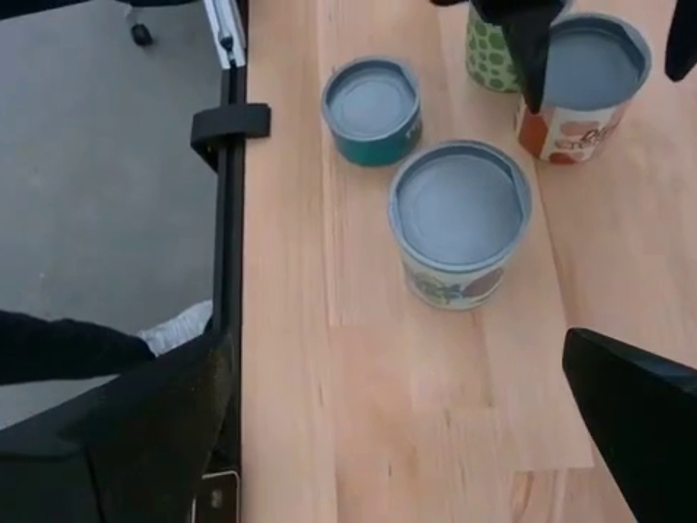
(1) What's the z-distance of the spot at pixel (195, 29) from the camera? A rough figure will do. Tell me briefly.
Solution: Looking through the camera, the spot at pixel (195, 29) is about 155 cm away.
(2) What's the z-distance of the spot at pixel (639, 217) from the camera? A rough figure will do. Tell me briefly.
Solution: Looking through the camera, the spot at pixel (639, 217) is about 28 cm away.
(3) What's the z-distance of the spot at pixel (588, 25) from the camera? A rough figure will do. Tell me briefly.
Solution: Looking through the camera, the spot at pixel (588, 25) is about 25 cm away.
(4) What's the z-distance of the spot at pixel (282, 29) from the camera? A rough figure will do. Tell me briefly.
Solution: Looking through the camera, the spot at pixel (282, 29) is about 38 cm away.
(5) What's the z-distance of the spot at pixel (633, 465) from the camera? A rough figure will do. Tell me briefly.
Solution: Looking through the camera, the spot at pixel (633, 465) is about 8 cm away.
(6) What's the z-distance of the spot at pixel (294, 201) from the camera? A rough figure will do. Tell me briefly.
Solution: Looking through the camera, the spot at pixel (294, 201) is about 33 cm away.
